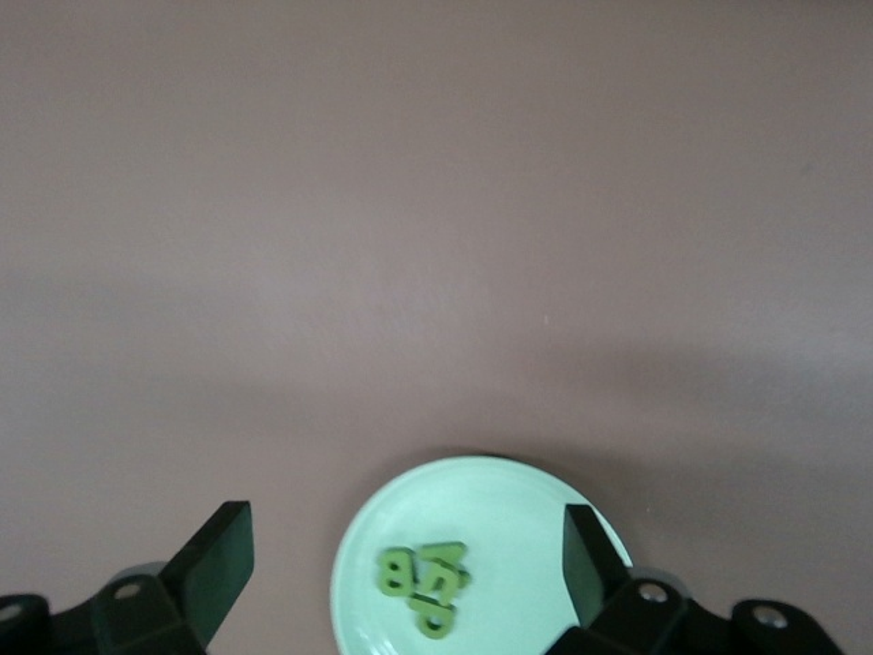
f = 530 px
* **sensor-to-green plate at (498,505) distance:** 0.358m
* **the green plate sideways correction:** right: 0.049m
